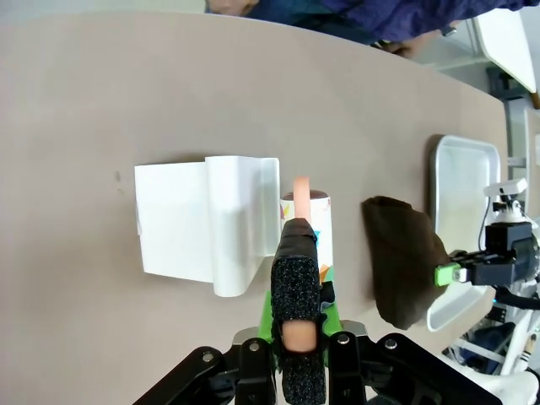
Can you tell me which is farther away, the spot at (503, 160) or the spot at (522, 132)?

spot at (522, 132)

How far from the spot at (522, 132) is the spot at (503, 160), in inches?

107.6

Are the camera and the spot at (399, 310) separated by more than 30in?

no

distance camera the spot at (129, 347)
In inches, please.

10.8

